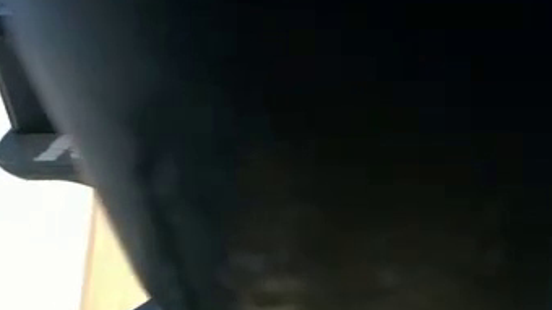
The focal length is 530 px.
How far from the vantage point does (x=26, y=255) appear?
0.322m

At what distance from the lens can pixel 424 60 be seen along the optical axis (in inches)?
1.35

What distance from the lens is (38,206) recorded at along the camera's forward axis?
1.104 ft

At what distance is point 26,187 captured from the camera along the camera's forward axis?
34.4cm

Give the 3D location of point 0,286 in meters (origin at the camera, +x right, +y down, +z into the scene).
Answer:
(-0.165, 0.079, 0.314)

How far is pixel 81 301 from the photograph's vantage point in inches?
12.05

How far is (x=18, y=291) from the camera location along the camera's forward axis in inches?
12.26

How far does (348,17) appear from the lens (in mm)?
34

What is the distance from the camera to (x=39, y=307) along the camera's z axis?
30.6 cm

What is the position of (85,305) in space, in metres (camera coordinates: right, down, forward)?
(-0.113, 0.090, 0.310)

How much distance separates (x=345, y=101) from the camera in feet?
0.122

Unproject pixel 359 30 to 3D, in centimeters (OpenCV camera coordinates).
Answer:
(0.5, -0.8, 3.4)
